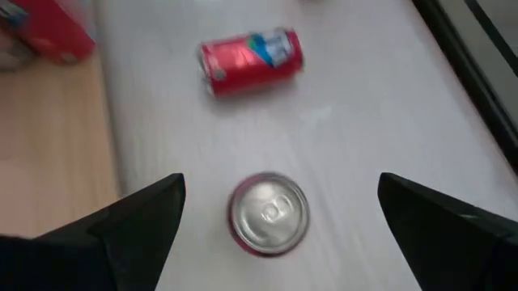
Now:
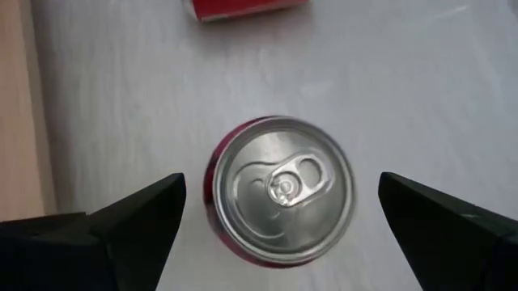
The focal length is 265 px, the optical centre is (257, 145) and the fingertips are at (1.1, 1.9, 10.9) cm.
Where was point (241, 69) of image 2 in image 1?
[246, 123]
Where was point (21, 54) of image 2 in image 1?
[104, 130]
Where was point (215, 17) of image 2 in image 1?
[226, 95]
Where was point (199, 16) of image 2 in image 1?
[216, 95]
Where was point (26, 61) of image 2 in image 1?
[108, 135]
